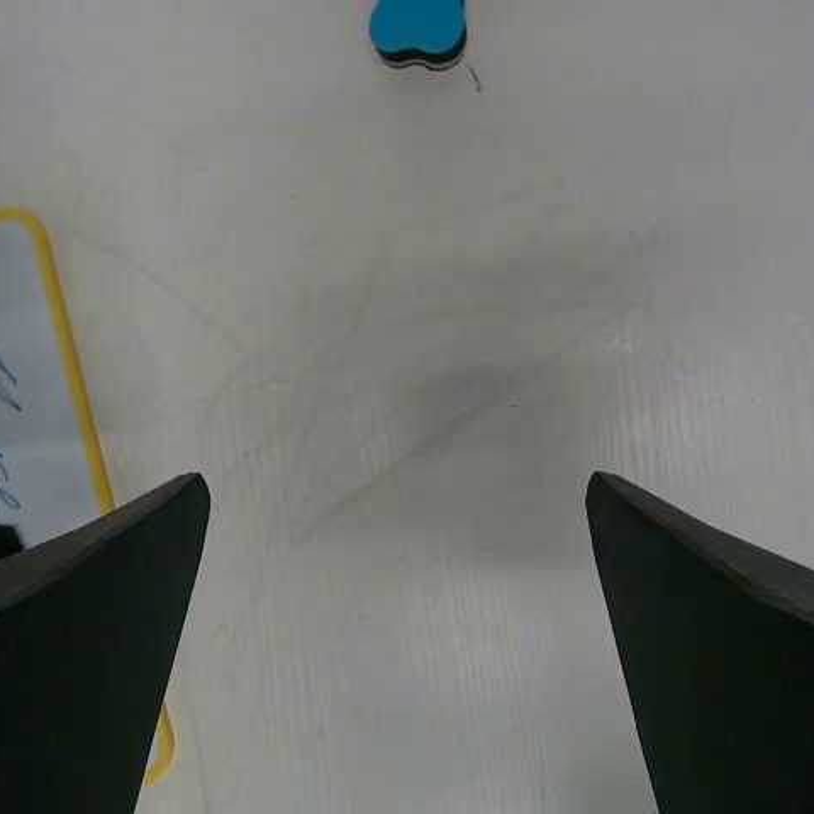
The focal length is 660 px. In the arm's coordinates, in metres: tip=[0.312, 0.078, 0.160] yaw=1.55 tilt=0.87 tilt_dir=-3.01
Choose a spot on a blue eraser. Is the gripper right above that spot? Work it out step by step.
Blue eraser: pixel (416, 33)
Going straight down, the gripper lands at: (457, 445)
Offset right in the image ≈ -0.015 m
Offset up in the image ≈ 0.172 m
Image right, in the arm's axes = (cos(yaw), sin(yaw)) = (cos(1.55), sin(1.55)) = (0.021, 1.000)
Image up, in the arm's axes = (-sin(yaw), cos(yaw)) = (-1.000, 0.021)
Move = offset right · image right + offset up · image up = -0.015 · (0.021, 1.000) + 0.172 · (-1.000, 0.021) = (-0.172, -0.011) m
New position = tip + move = (0.312, 0.078) + (-0.172, -0.011) = (0.140, 0.067) m
Distance to move = √((-0.172)² + (-0.011)²) = 0.172 m
Lined up (within 0.02 m)? 0.172 ≥ 0.02, so no
